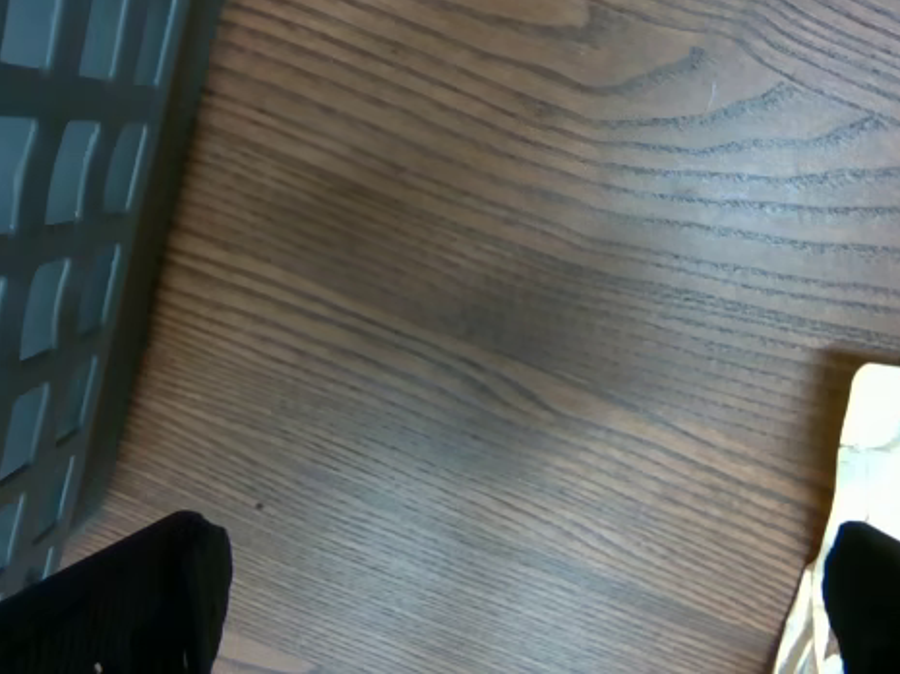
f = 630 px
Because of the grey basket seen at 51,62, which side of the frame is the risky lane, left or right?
Left.
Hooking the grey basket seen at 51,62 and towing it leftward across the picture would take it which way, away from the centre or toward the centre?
Away from the centre.
